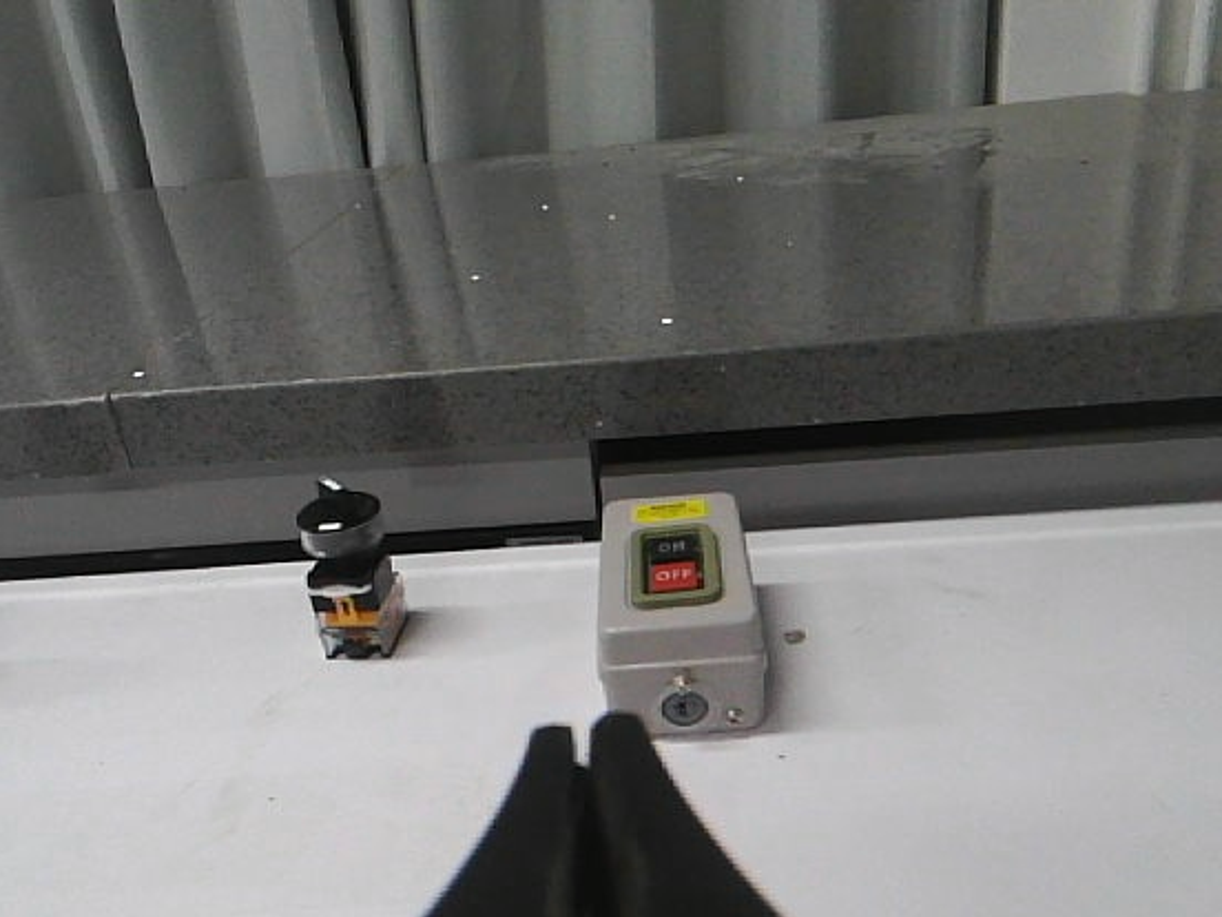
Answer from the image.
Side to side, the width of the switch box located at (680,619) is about 0.06 meters.
